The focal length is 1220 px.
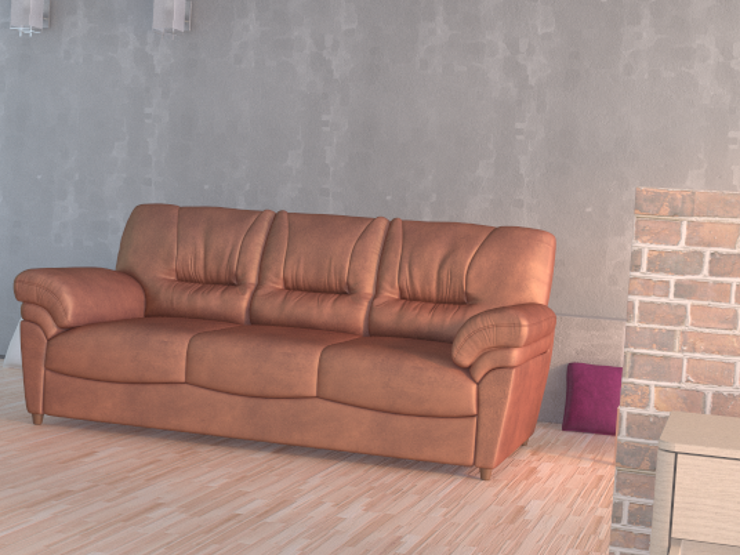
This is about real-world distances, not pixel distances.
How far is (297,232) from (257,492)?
1681 millimetres

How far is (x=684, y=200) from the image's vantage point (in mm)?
2478

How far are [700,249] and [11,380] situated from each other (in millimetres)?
4664

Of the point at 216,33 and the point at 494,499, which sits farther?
the point at 216,33

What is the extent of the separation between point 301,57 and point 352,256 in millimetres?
1599

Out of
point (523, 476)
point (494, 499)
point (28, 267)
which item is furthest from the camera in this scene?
point (28, 267)

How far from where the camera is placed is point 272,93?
21.8ft

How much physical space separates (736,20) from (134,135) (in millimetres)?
3279

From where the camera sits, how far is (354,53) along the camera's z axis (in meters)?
6.50

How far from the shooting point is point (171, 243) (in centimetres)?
570

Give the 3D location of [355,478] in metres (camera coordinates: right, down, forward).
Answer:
(-0.05, 0.74, 4.49)

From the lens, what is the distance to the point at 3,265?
716 centimetres

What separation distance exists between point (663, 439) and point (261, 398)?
2915 mm

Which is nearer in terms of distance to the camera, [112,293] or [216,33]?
[112,293]

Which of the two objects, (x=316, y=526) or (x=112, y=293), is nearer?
(x=316, y=526)

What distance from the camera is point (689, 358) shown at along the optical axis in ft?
8.15

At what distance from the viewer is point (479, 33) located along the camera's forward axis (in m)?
6.29

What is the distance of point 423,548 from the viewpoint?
3.59 m

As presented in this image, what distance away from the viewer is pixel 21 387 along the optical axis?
6144mm

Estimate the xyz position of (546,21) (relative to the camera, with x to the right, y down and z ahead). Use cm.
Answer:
(89, -130, 619)

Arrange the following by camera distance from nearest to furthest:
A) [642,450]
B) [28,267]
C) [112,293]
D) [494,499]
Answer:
1. [642,450]
2. [494,499]
3. [112,293]
4. [28,267]

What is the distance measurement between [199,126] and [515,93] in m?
1.77

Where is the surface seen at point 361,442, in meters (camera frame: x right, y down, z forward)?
(-0.03, 0.63, 4.71)
